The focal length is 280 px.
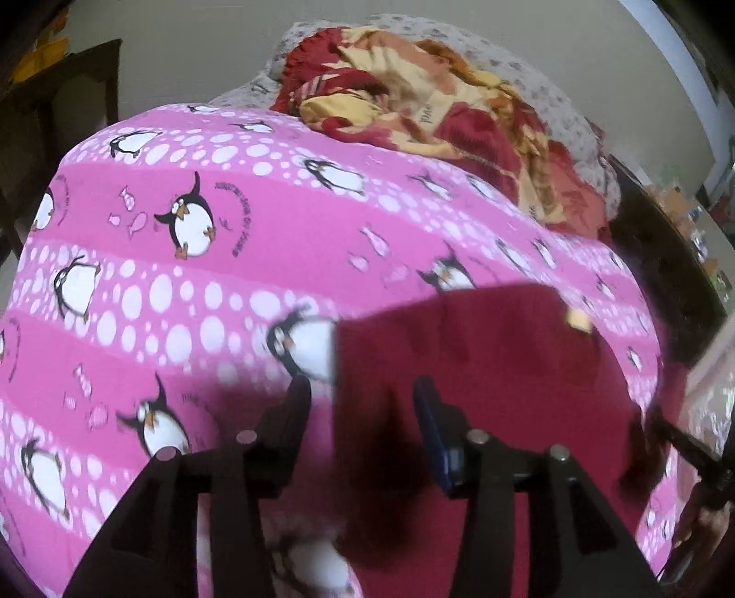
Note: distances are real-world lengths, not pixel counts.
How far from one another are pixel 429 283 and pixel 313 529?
7.07 inches

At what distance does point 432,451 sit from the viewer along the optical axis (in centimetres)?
8.3

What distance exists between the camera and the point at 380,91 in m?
0.39

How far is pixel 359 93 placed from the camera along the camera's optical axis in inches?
14.13

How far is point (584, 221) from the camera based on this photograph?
631mm

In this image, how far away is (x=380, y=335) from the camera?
0.573 feet

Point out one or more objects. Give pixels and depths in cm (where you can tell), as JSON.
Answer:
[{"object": "shirt", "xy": [482, 359], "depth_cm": 17.7}, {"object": "dark cabinet", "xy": [48, 130]}]

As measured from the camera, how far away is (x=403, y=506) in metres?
0.13

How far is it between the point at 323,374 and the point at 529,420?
5.77 inches

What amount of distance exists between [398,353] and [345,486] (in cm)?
9.0

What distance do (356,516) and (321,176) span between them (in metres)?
0.23

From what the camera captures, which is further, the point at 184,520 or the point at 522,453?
the point at 522,453

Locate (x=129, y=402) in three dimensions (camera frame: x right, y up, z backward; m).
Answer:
(-0.144, -0.058, -0.123)

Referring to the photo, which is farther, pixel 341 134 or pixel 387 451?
pixel 341 134

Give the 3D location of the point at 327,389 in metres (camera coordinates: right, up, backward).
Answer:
(-0.023, -0.051, -0.174)

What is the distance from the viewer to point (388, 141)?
1.005 feet

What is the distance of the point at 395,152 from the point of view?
297 mm

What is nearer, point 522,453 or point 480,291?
point 522,453
